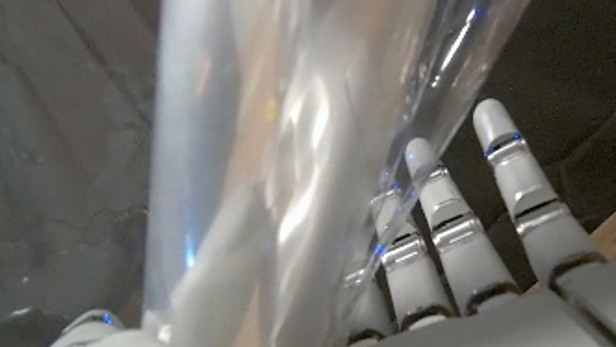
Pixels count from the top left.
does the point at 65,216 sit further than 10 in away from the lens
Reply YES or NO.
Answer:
YES.
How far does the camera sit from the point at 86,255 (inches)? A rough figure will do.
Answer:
Approximately 22 in.
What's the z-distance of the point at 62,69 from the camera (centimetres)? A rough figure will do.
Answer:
Approximately 63 cm.
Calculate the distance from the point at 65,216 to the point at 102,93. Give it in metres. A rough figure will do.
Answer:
Approximately 0.16 m.
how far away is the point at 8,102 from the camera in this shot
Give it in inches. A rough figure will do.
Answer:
Approximately 24 in.
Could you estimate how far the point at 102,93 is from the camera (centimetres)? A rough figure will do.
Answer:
Approximately 62 cm.
